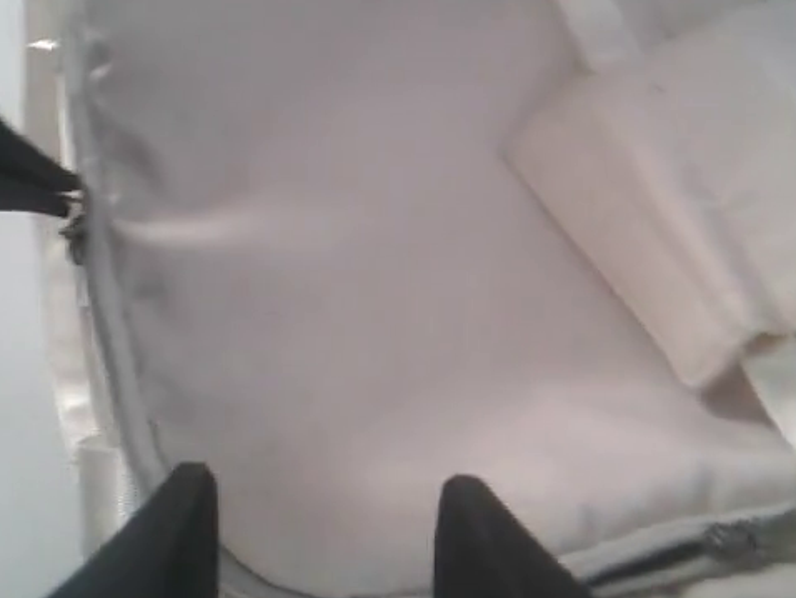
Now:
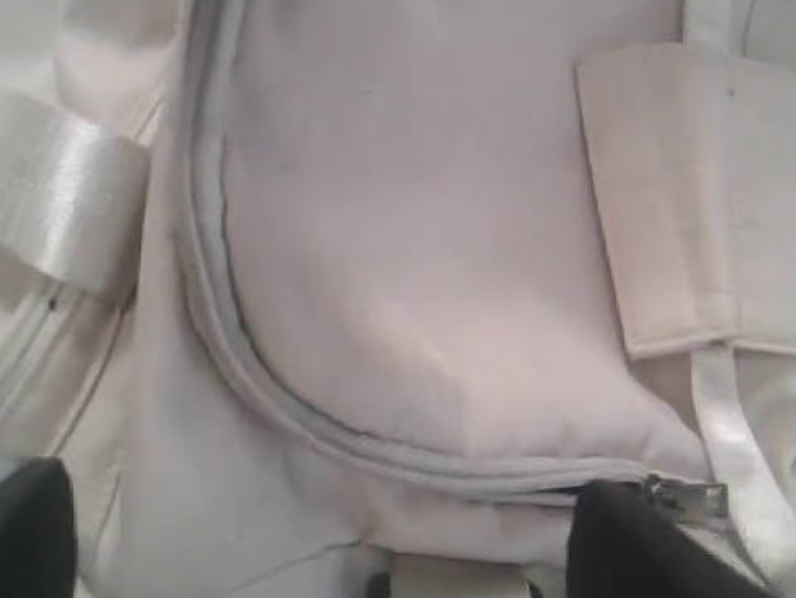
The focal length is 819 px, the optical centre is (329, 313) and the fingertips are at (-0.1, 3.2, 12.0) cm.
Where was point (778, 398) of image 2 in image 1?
out of view
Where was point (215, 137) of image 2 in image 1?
[141, 423]
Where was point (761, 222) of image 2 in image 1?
[755, 191]
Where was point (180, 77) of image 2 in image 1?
[105, 396]
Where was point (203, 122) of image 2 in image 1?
[128, 417]
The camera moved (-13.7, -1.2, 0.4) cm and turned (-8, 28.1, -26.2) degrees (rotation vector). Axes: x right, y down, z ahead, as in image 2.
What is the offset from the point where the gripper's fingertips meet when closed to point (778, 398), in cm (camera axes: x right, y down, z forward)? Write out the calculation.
In image 1: out of view, so can't triangulate
Depth by eye ≈ 28.5 cm
Right of the camera ≈ 15.4 cm
Down from the camera ≈ 2.9 cm
Offset = (right, down, depth) - fingertips = (15.4, 2.9, 28.5) - (-0.1, 3.2, 12.0) = (15.5, -0.3, 16.5) cm
Between the fingers? no
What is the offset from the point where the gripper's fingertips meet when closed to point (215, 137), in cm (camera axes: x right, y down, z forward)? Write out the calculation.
In image 1: (141, 423)
Lens distortion: small
Without the rotation = (141, 423) rotated by (8, -28.1, 26.2) degrees = (-380, 92)
Shift in x = -380 - 215 = -595 px
Pixels from centre = -380 - 329 = -709 px
Depth = (focal length * move right - pixels from centre * move ahead) / shift = (819 * (-13.7) - (-709) * 0.4) / (-595) = (-11220.3 - (-283.6)) / (-595) = -10936.7 / (-595) = 18.4 cm
Right of the camera = (x - centre x) * depth / focal length = (215 - 329) * 18.4 / 819 = -2.6 cm
Down from the camera = (y - centre y) * depth / focal length = (137 - 313) * 18.4 / 819 = -4.0 cm
Offset = (right, down, depth) - fingertips = (-2.6, -4.0, 18.4) - (-0.1, 3.2, 12.0) = (-2.5, -7.2, 6.4) cm
Between the fingers? no
